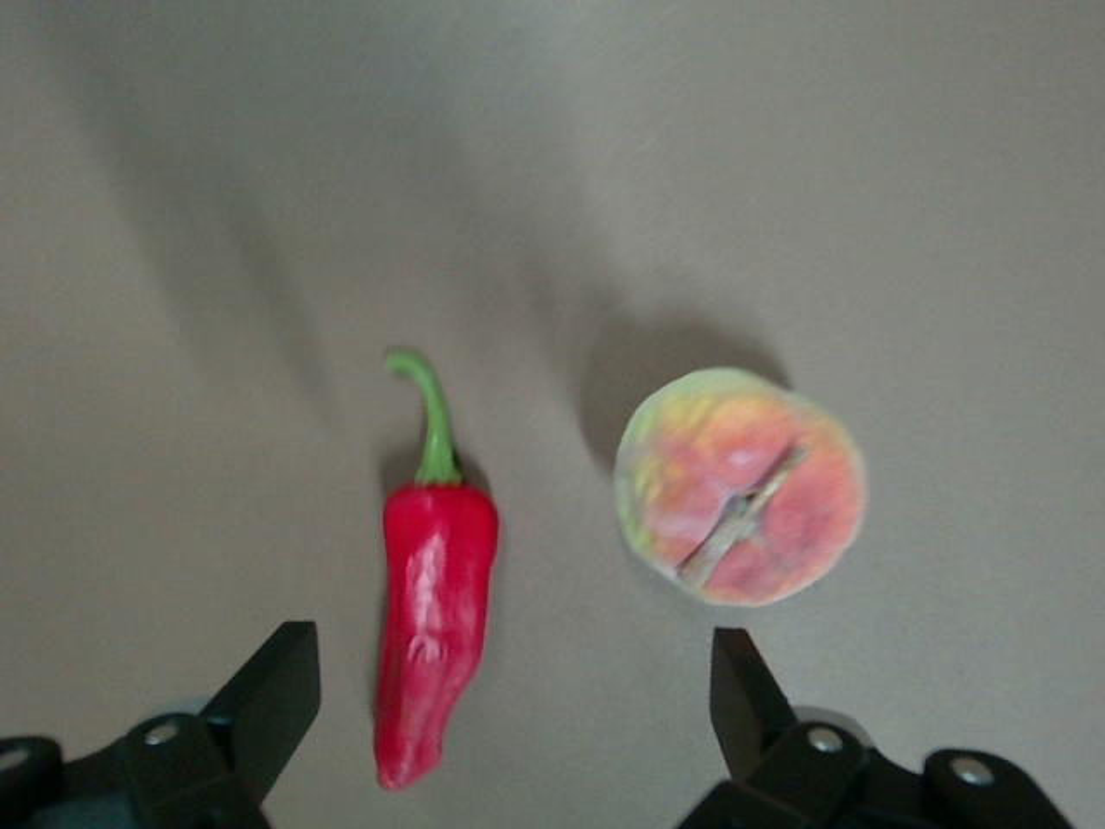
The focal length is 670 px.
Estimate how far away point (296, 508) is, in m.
0.256
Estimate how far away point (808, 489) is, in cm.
18.5
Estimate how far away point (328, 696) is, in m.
0.272
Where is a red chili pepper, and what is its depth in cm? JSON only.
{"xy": [434, 605], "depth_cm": 22.9}
